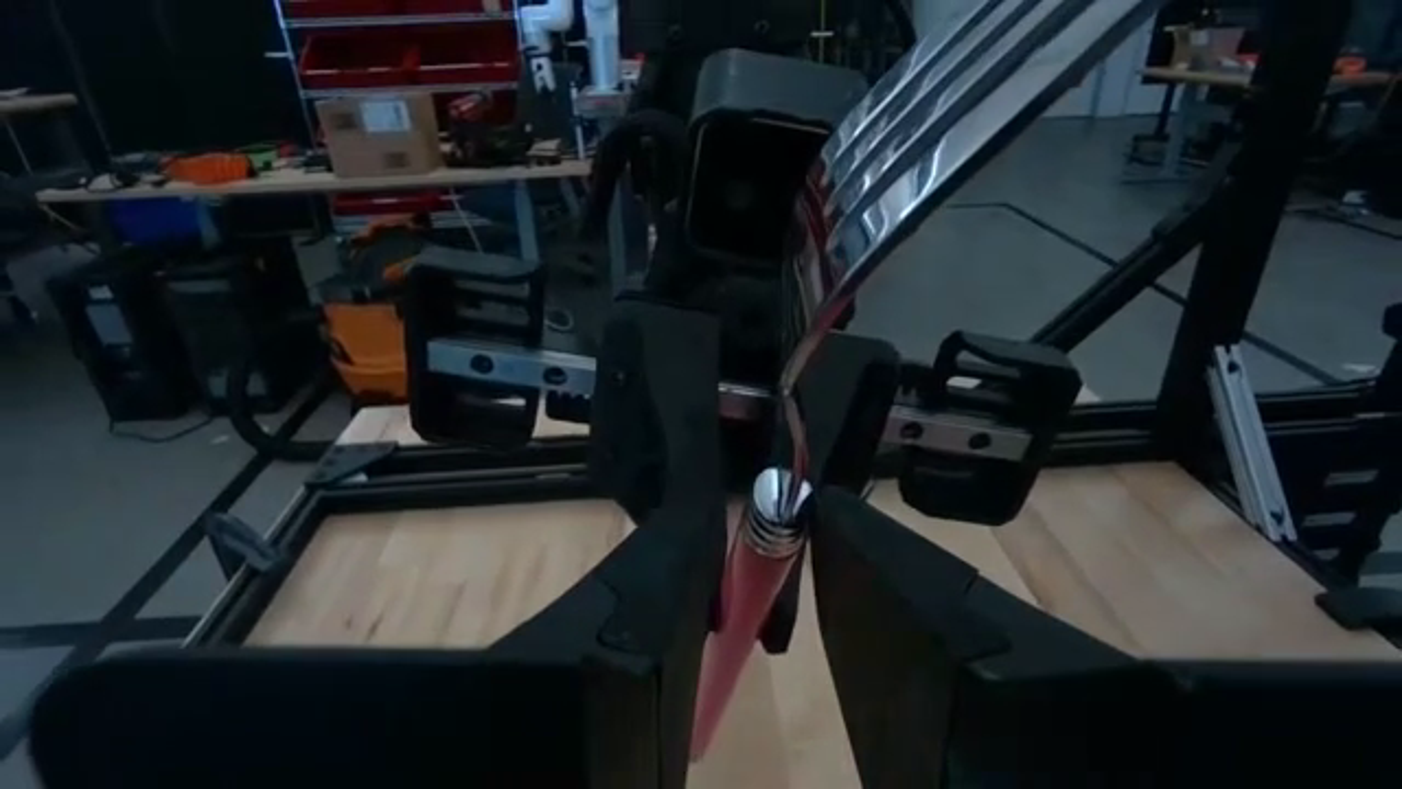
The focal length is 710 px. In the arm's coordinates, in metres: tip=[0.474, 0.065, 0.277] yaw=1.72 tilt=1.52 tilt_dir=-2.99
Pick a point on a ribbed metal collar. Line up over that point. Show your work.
Ribbed metal collar: at (778, 509)
Spot straight below the gripper: (771, 530)
Error right in the picture ≈ 0.002 m
Error up in the picture ≈ 0.004 m
Picture right, in the arm's axes = (cos(yaw), sin(yaw)) = (cos(1.72), sin(1.72)) = (-0.149, 0.989)
Picture up, in the arm's axes = (-sin(yaw), cos(yaw)) = (-0.989, -0.149)
Move = error right × picture right + error up × picture up = 0.002 × (-0.149, 0.989) + 0.004 × (-0.989, -0.149) = (-0.004, 0.001) m
Target = tip + move = (0.474, 0.065) + (-0.004, 0.001) = (0.470, 0.066) m
Distance to move = √((-0.004)² + 0.001²) = 0.004 m
Lined up before moving (within 0.02 m)? 0.004 < 0.02, so yes
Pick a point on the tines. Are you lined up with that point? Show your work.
Tines: at (964, 90)
Spot straight below the gripper: (771, 530)
Error right in the picture ≈ 0.022 m
Error up in the picture ≈ -0.006 m (as if seen from straight overhead; perspective puts the point's pixel above the landing spot)
Picture right, in the arm's axes = (cos(yaw), sin(yaw)) = (cos(1.72), sin(1.72)) = (-0.149, 0.989)
Picture up, in the arm's axes = (-sin(yaw), cos(yaw)) = (-0.989, -0.149)
Move = error right × picture right + error up × picture up = 0.022 × (-0.149, 0.989) + (-0.006) × (-0.989, -0.149) = (0.003, 0.023) m
Target = tip + move = (0.474, 0.065) + (0.003, 0.023) = (0.477, 0.088) m
Distance to move = √(0.003² + 0.023²) = 0.023 m
Lined up (within 0.02 m)? 0.023 ≥ 0.02, so no
